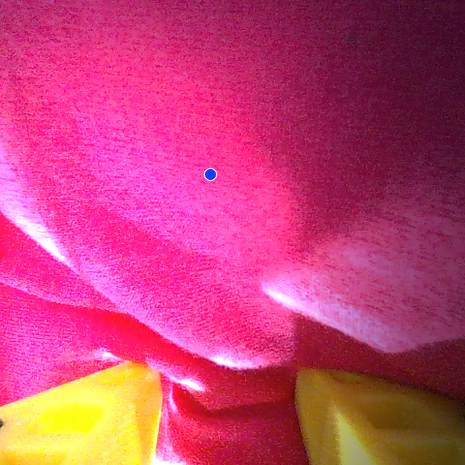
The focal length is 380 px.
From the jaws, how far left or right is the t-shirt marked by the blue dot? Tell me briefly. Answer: Close to 0.4cm left.
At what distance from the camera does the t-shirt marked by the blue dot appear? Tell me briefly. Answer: Estimated at 6.3cm.
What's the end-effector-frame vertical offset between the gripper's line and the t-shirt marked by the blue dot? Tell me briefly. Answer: 5.3cm up relative to the gripper axis.
